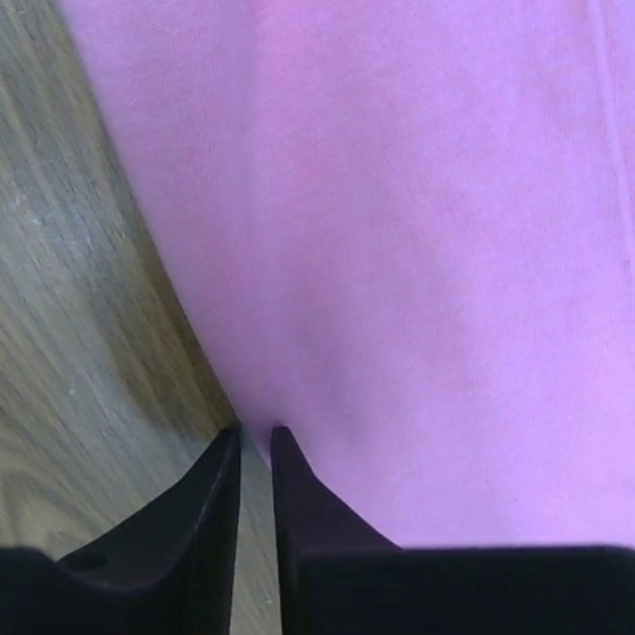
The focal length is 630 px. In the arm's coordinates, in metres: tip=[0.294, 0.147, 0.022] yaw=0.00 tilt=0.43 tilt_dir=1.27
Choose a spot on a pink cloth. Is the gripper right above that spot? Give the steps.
Pink cloth: at (462, 212)
Where the gripper would land: (254, 437)
Error right in the image ≈ 0.044 m
Error up in the image ≈ 0.053 m
Image right, in the arm's axes = (cos(yaw), sin(yaw)) = (cos(0.00), sin(0.00)) = (1.000, 0.000)
Image up, in the arm's axes = (-sin(yaw), cos(yaw)) = (0.000, 1.000)
Move = error right × image right + error up × image up = 0.044 × (1.000, 0.000) + 0.053 × (0.000, 1.000) = (0.044, 0.053) m
Target = tip + move = (0.294, 0.147) + (0.044, 0.053) = (0.338, 0.200) m
Distance to move = √(0.044² + 0.053²) = 0.069 m
Lined up (within 0.02 m)? 0.069 ≥ 0.02, so no
